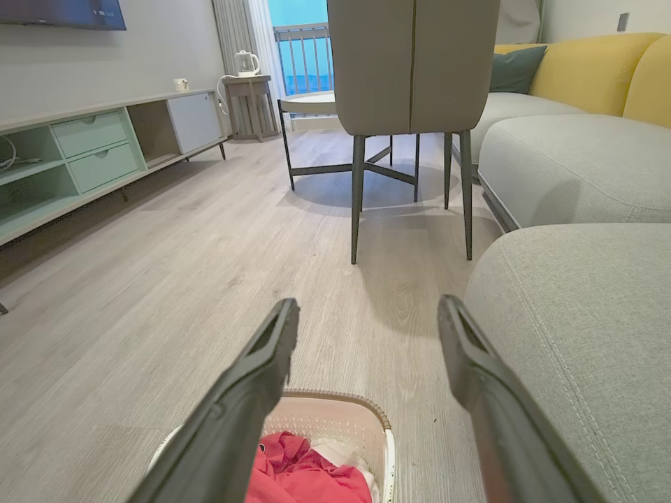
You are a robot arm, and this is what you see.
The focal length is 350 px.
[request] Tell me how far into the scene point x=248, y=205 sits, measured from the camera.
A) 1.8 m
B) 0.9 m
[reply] A
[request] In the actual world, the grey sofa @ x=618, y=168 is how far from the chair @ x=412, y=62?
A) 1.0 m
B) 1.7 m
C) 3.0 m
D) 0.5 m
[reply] D
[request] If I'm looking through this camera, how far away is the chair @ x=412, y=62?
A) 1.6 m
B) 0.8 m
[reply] B
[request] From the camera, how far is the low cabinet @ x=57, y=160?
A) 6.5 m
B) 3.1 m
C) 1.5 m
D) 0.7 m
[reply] C
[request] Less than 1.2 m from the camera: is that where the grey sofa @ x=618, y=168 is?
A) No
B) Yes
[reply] B
